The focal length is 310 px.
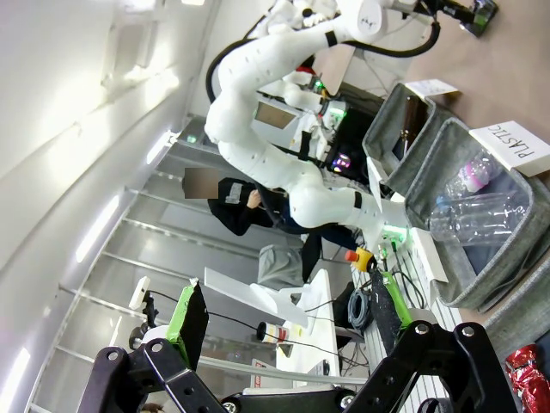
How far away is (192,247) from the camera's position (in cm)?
333.0

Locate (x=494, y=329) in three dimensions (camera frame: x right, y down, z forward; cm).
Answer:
(27.1, 13.7, 29.2)

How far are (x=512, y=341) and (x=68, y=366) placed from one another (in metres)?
2.77

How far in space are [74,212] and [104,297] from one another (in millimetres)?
829

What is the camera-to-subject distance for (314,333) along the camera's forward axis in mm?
1103

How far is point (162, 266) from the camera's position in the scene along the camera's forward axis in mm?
3038

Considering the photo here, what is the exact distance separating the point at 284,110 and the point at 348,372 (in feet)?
5.70

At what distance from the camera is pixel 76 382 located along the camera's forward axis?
6.183 ft

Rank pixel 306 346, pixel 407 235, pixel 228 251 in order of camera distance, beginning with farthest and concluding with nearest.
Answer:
1. pixel 228 251
2. pixel 306 346
3. pixel 407 235

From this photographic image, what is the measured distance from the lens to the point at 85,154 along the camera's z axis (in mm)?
2384

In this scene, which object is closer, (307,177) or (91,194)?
(307,177)

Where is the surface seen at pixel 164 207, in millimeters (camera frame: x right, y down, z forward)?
(-1272, -96, 3639)

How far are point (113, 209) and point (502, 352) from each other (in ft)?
11.50

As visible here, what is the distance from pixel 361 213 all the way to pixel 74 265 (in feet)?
9.22

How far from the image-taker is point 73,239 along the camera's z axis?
2.52 meters

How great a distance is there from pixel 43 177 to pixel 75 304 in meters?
1.16

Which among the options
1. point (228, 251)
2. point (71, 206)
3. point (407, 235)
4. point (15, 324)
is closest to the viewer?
point (407, 235)

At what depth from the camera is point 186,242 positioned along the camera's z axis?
11.010 ft

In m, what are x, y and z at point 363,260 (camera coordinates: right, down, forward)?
(0.292, 0.140, 0.948)

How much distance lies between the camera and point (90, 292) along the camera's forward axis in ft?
8.35

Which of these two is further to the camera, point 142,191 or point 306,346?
point 142,191

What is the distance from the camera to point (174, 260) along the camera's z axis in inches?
123.56

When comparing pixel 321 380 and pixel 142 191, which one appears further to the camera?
pixel 142 191
